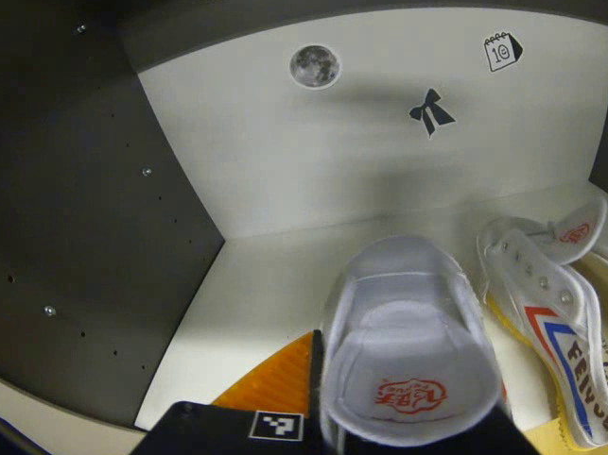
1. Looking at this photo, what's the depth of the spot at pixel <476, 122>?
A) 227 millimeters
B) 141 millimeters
A) 227 millimeters
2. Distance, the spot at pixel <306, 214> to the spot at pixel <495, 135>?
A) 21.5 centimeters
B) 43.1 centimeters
A) 21.5 centimeters
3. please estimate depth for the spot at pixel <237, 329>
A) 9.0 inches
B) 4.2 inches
A) 9.0 inches
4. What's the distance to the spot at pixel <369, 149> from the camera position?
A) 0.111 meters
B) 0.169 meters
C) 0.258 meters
C) 0.258 meters
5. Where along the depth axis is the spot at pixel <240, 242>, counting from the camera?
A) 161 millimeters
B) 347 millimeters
B) 347 millimeters
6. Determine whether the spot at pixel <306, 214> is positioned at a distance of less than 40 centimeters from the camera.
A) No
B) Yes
B) Yes
